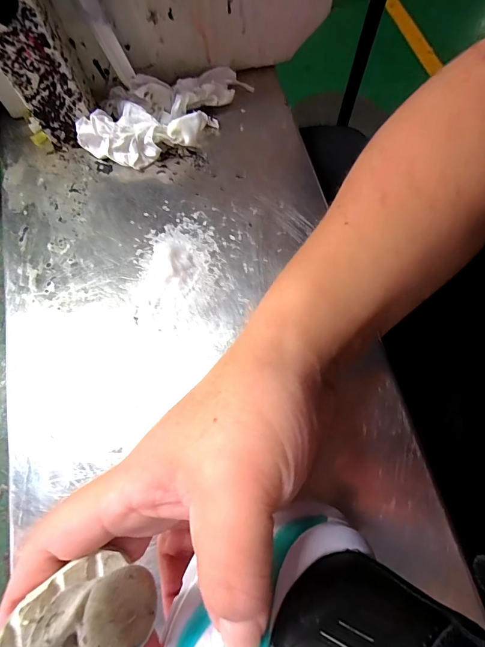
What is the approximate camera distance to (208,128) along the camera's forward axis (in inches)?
10.81

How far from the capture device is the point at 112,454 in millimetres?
198

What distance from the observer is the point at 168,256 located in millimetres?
224

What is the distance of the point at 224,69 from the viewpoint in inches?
11.06

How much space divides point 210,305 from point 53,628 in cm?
16.7

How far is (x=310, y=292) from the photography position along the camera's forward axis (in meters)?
0.137

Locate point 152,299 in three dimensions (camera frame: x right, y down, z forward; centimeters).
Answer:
(-6.0, -1.6, 22.5)

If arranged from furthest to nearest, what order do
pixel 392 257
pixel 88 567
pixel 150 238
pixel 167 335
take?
pixel 150 238 → pixel 167 335 → pixel 392 257 → pixel 88 567

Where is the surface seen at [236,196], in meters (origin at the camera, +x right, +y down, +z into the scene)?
(-0.004, -0.094, 0.250)

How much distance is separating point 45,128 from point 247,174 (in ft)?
0.510

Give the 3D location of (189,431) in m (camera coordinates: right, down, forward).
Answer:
(-0.017, 0.034, 0.107)

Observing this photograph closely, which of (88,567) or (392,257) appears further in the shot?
(392,257)

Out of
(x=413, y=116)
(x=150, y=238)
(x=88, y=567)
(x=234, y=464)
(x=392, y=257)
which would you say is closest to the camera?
(x=234, y=464)

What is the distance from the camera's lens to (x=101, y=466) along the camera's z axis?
0.642 ft

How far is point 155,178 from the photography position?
260 mm

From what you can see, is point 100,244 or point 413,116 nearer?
point 413,116

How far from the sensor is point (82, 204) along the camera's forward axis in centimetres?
25.4

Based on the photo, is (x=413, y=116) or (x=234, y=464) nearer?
(x=234, y=464)

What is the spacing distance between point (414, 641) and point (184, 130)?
0.294m

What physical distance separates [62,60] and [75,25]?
0.132ft

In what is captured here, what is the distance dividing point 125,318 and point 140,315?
1.1 centimetres

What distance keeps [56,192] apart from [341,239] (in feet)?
0.743

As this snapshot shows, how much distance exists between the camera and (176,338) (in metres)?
0.219
